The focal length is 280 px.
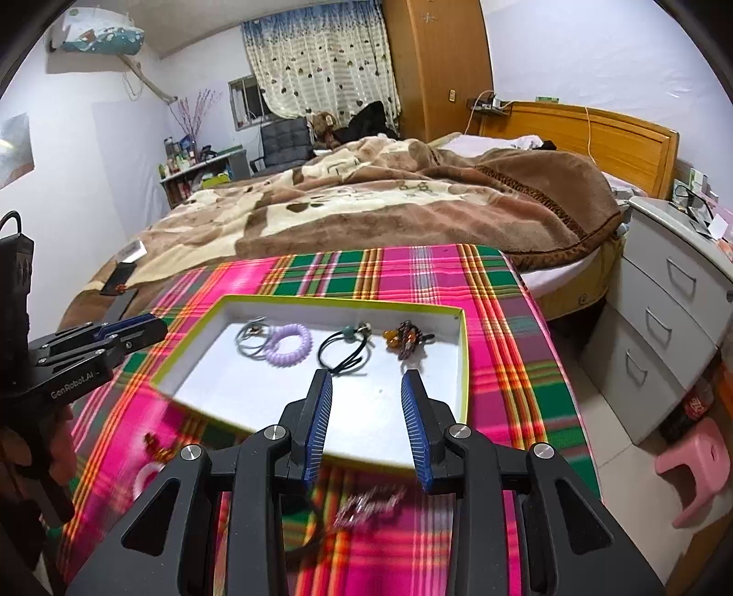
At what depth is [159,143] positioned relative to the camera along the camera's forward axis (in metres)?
1.74

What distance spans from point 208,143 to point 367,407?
290.7cm

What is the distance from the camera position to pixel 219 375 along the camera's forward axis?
261mm

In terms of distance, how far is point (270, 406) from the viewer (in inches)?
8.85

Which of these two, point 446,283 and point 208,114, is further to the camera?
point 208,114

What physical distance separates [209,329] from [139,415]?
0.14 m

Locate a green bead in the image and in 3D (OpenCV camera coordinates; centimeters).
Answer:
(349,333), at (-1.5, 2.6, 27.7)

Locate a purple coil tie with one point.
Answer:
(289, 344)

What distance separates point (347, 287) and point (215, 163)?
2430mm

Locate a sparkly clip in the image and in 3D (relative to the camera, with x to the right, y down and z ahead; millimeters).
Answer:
(371,504), at (4, 126, 148)

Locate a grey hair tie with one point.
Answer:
[249, 342]

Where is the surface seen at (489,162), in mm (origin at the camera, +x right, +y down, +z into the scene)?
(429, -500, 813)

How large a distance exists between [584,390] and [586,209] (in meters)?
0.56

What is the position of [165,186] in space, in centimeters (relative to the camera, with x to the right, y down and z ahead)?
(-178.7, -108.3, 189.4)

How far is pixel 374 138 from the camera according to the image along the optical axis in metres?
1.29

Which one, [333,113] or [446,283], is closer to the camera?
[446,283]

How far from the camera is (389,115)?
2144mm

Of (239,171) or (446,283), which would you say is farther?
(239,171)

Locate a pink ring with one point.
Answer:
(146, 477)

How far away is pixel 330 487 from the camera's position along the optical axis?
6.57 inches

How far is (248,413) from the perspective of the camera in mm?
221

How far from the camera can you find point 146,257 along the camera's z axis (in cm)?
71.4

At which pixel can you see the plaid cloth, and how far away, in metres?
(512, 330), 0.261 metres
